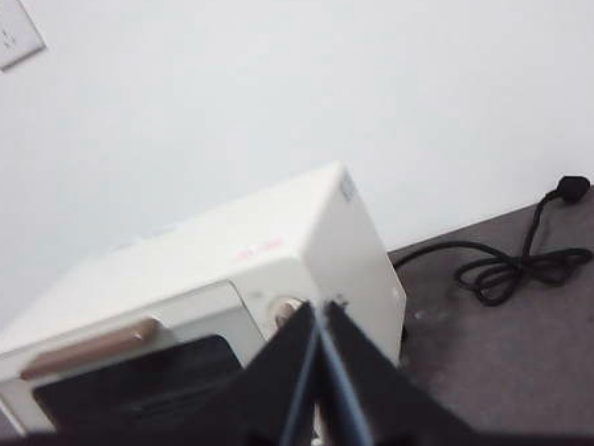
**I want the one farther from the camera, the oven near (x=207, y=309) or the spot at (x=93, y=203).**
The spot at (x=93, y=203)

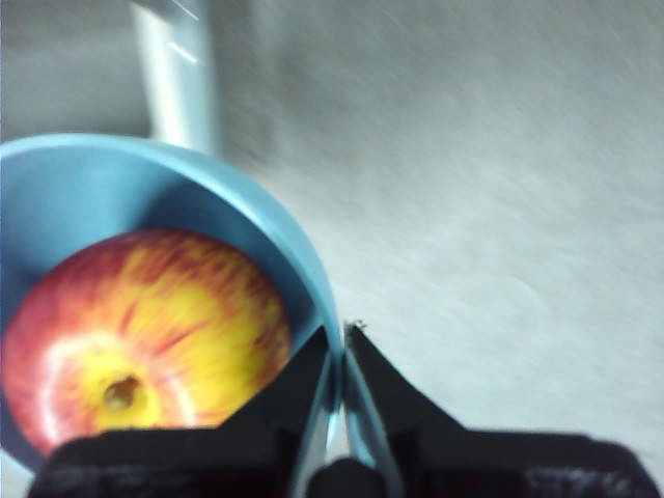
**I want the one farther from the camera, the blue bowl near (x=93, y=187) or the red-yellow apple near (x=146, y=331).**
The blue bowl

